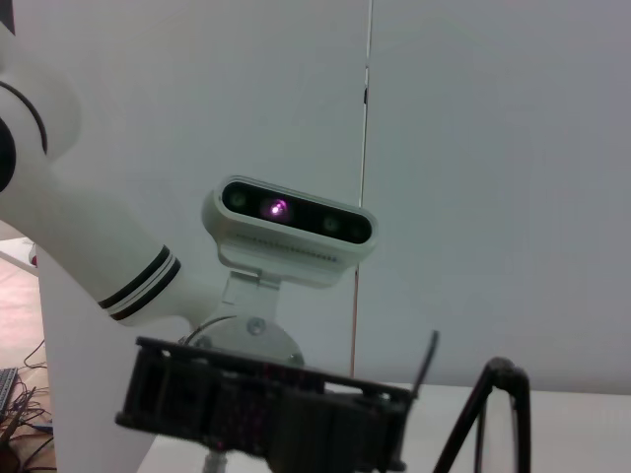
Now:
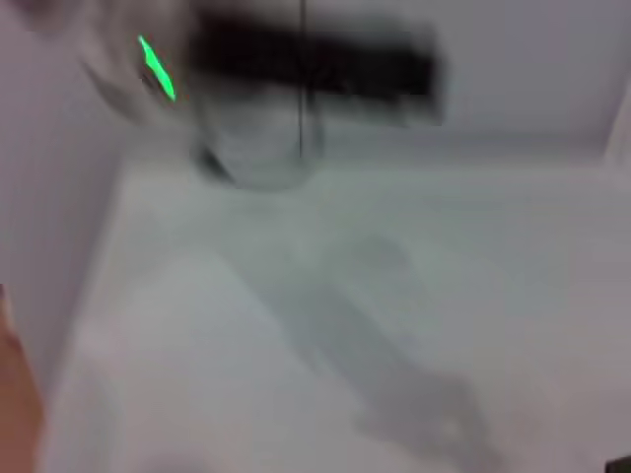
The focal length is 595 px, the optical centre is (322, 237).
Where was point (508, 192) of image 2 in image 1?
[565, 458]
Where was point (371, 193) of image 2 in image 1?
[420, 449]
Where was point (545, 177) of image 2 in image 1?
[605, 445]
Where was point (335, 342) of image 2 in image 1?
out of view
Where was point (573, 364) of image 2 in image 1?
out of view
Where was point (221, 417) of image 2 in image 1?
out of view
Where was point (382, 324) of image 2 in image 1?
out of view
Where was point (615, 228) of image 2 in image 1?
out of view
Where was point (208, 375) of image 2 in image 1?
out of view
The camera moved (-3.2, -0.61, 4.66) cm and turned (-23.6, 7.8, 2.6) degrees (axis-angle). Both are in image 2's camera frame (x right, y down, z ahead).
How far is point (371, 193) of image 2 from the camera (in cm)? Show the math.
Match in image 1: (420, 449)
Lens distortion: small
Without the rotation = (420, 449) rotated by (23.6, -7.8, -2.6) degrees = (337, 192)
Disparity in x = 337 - 371 = -34 px
Pixels from centre = 337 - 322 = 15 px
Depth = (focal length * move right - pixels from centre * move ahead) / disparity = (595 * (-3.2) - 15 * 4.66) / (-34) = (-1904 - 69.9) / (-34) = -1973.9 / (-34) = 58.1 cm
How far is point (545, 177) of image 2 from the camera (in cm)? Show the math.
Match in image 1: (605, 445)
Lens distortion: small
Without the rotation = (605, 445) rotated by (23.6, -7.8, -2.6) degrees = (502, 178)
Disparity in x = 502 - 545 = -43 px
Pixels from centre = 502 - 322 = 180 px
Depth = (focal length * move right - pixels from centre * move ahead) / disparity = (595 * (-3.2) - 180 * 4.66) / (-43) = (-1904 - 838.8) / (-43) = -2742.8 / (-43) = 63.8 cm
